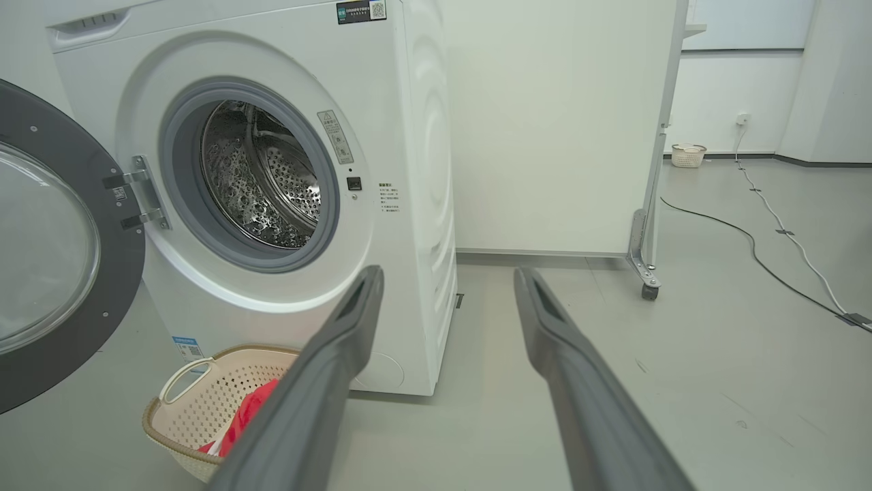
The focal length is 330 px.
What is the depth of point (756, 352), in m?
0.76
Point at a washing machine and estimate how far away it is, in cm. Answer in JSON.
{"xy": [246, 171], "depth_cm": 76.2}
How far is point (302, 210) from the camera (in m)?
0.82
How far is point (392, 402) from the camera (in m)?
0.68
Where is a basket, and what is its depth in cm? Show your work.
Location: (186, 418)
Edge pixels: (170, 453), (248, 345)
Size in the image = sqrt((248 - 170)**2 + (453 - 345)**2) = 133 px
Physical size ~ 22.3 cm
Depth = focal length * physical size / size in the image = 330 * 22.3 / 133 = 55.3 cm
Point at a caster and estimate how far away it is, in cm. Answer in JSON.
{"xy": [649, 292], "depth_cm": 97.0}
